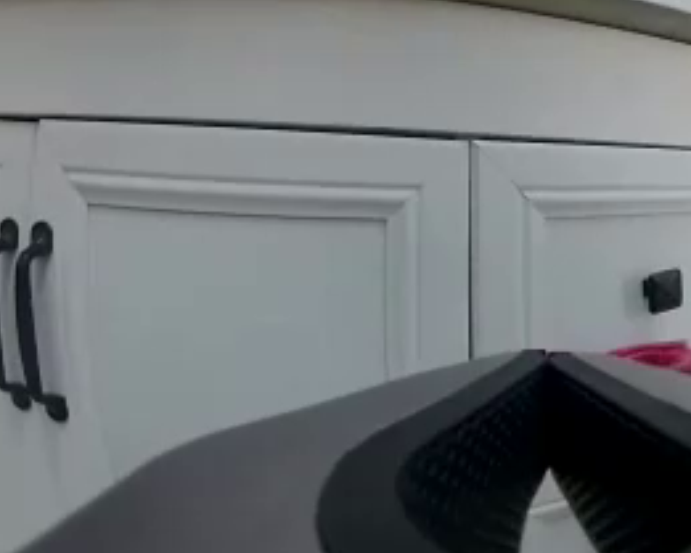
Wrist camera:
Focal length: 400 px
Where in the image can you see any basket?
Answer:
Not in the image
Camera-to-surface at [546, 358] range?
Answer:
100 mm
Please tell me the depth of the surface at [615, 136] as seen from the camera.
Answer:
217 mm
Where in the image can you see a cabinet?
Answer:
[242, 273]
